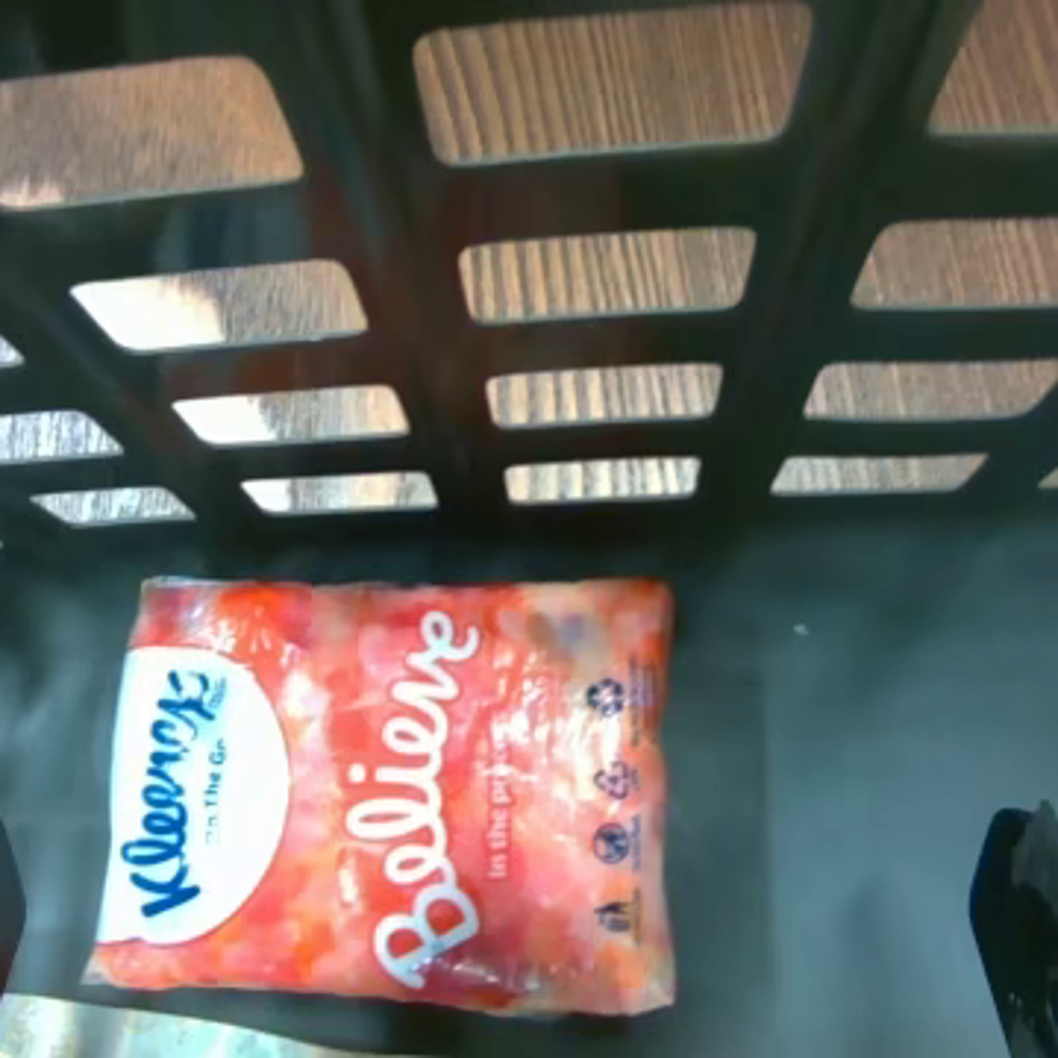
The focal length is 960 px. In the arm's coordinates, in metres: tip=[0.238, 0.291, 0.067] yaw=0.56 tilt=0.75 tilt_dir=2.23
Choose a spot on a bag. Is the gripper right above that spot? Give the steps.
Bag: pixel (386, 797)
Spot straight below the gripper: (504, 860)
Gap right in the picture ≈ -0.014 m
Gap up in the picture ≈ 0.008 m
Picture right, in the arm's axes = (cos(yaw), sin(yaw)) = (cos(0.56), sin(0.56)) = (0.847, 0.531)
Picture up, in the arm's axes = (-sin(yaw), cos(yaw)) = (-0.531, 0.847)
Move = gap right × picture right + gap up × picture up = -0.014 × (0.847, 0.531) + 0.008 × (-0.531, 0.847) = (-0.016, -0.001) m
Target = tip + move = (0.238, 0.291) + (-0.016, -0.001) = (0.222, 0.290) m
Distance to move = √((-0.016)² + (-0.001)²) = 0.016 m
Lined up (within 0.02 m)? 0.016 < 0.02, so yes
